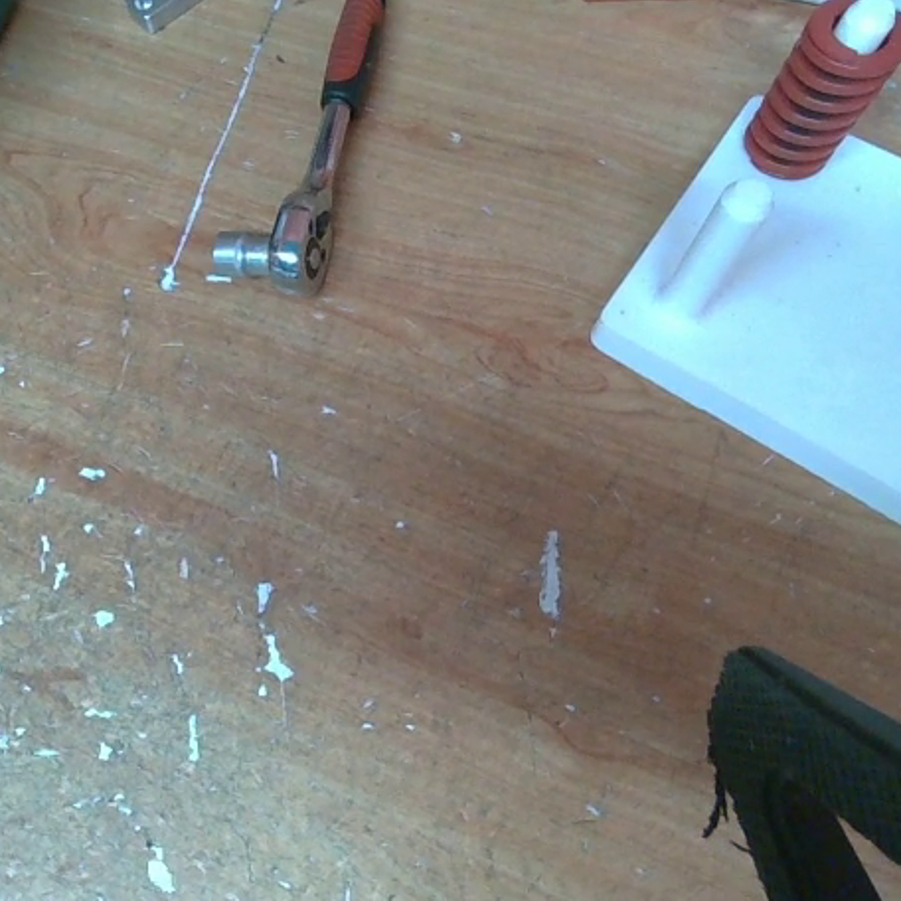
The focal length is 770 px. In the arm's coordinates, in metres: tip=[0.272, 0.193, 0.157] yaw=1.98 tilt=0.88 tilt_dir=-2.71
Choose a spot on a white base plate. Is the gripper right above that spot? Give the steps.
White base plate: pixel (834, 348)
Where the gripper would land: (372, 726)
Offset right in the image ~ 0.152 m
Offset up in the image ~ 0.113 m
Image right, in the arm's axes = (cos(yaw), sin(yaw)) = (cos(1.98), sin(1.98)) = (-0.398, 0.917)
Image up, in the arm's axes = (-sin(yaw), cos(yaw)) = (-0.917, -0.398)
Move = offset right * image right + offset up * image up = 0.152 * (-0.398, 0.917) + 0.113 * (-0.917, -0.398) = (-0.164, 0.094) m
Target = tip + move = (0.272, 0.193) + (-0.164, 0.094) = (0.108, 0.287) m
Length of the move = sqrt((-0.164)**2 + 0.094**2) = 0.189 m
Lined up (within 0.02 m)? 0.189 >= 0.02, so no
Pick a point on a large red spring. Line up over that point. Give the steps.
Large red spring: pixel (826, 85)
Where the gripper would land: (372, 726)
Offset right in the image ~ 0.144 m
Offset up in the image ~ 0.182 m
Image right, in the arm's axes = (cos(yaw), sin(yaw)) = (cos(1.98), sin(1.98)) = (-0.398, 0.917)
Image up, in the arm's axes = (-sin(yaw), cos(yaw)) = (-0.917, -0.398)
Move = offset right * image right + offset up * image up = 0.144 * (-0.398, 0.917) + 0.182 * (-0.917, -0.398) = (-0.224, 0.060) m
Target = tip + move = (0.272, 0.193) + (-0.224, 0.060) = (0.048, 0.253) m
Length of the move = sqrt((-0.224)**2 + 0.060**2) = 0.232 m
Lined up before moving (within 0.02 m)? 0.232 >= 0.02, so no
